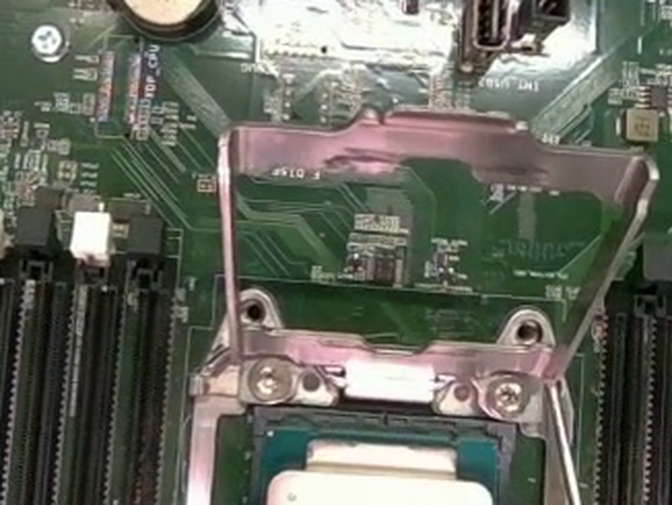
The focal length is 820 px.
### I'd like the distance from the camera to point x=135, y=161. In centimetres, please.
16.7

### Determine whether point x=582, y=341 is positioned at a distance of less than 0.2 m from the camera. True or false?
true

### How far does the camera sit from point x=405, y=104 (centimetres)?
17.0

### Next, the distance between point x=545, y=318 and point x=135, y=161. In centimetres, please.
9.0

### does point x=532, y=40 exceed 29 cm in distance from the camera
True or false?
false

